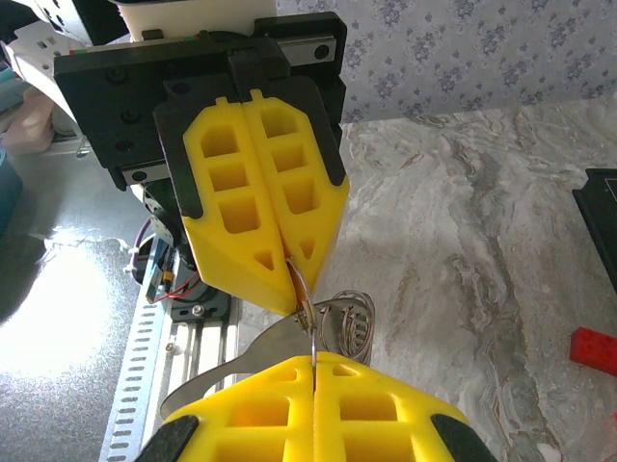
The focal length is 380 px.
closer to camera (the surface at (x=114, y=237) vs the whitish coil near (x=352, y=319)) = The whitish coil near (x=352, y=319).
